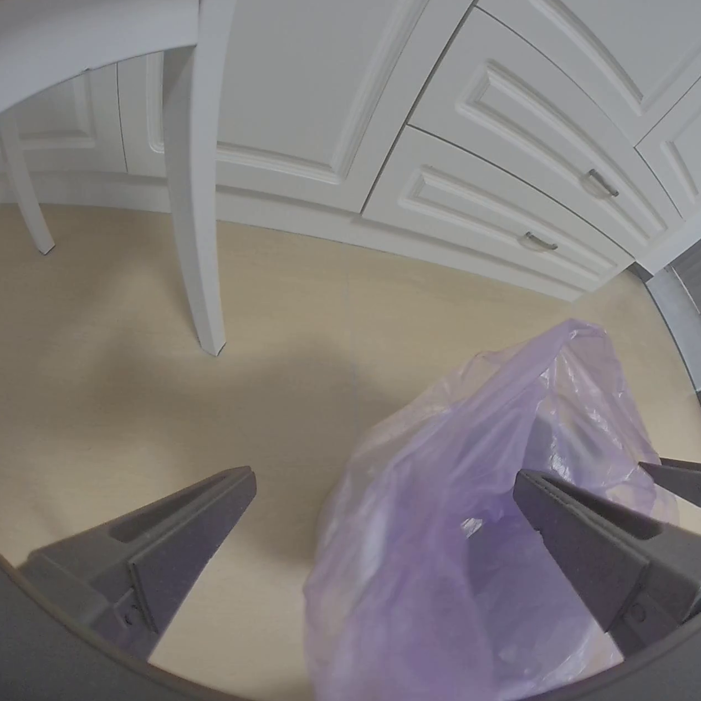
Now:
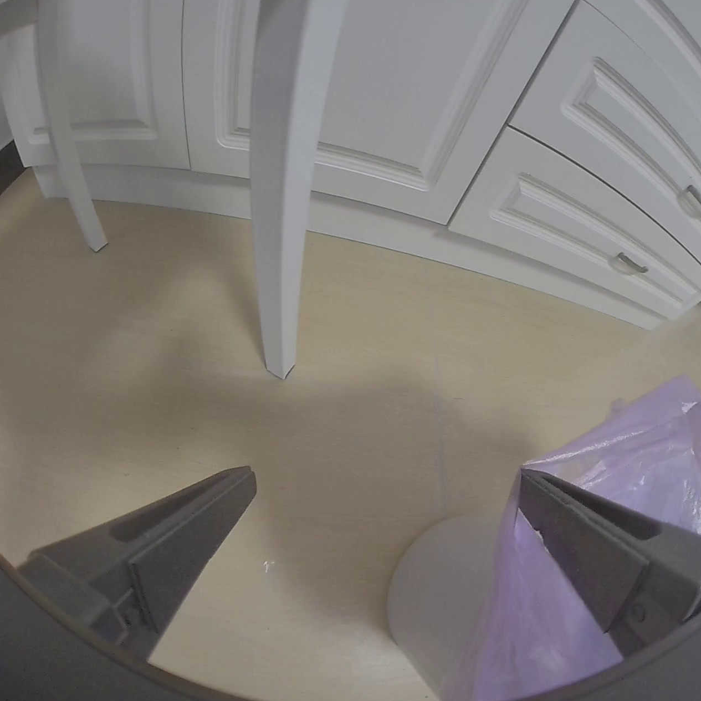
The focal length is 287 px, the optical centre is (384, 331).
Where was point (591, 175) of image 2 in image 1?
[490, 164]
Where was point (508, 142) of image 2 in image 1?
[409, 139]
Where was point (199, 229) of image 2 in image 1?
[137, 227]
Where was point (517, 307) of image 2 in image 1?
[432, 284]
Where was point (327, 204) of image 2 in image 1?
[252, 198]
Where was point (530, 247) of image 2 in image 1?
[440, 230]
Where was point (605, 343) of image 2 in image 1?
[521, 314]
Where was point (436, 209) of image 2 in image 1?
[349, 199]
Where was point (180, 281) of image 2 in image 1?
[123, 277]
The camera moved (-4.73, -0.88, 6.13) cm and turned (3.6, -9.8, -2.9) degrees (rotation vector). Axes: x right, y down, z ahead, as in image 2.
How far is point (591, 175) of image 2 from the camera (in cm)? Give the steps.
Same point in image 1: (490, 164)
Lens distortion: too large to triangulate
Estimated depth ≈ 33.2 cm
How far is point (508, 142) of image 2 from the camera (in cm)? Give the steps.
Same point in image 1: (409, 139)
Lens distortion: too large to triangulate
Estimated depth ≈ 31.1 cm
